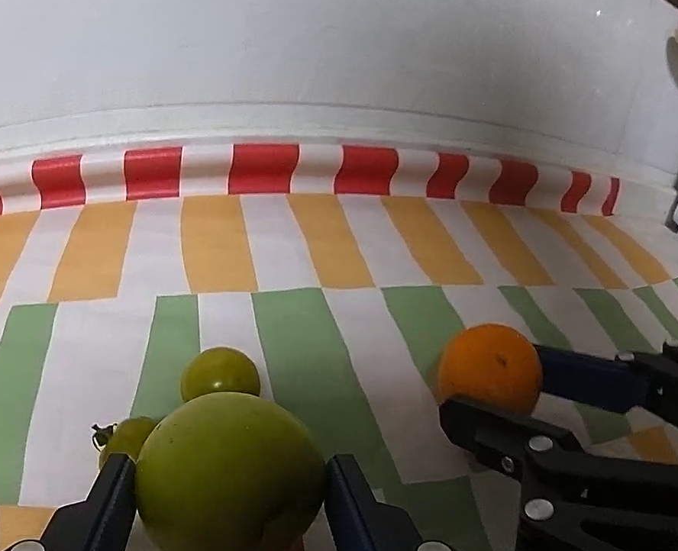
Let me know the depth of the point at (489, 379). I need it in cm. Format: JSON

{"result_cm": 15.6}

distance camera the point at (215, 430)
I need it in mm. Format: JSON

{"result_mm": 96}

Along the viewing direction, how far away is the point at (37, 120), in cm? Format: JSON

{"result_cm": 26.6}

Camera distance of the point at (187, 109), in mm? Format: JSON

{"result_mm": 299}

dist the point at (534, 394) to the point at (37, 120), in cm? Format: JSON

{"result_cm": 33.4}

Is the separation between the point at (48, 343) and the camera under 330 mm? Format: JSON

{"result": true}

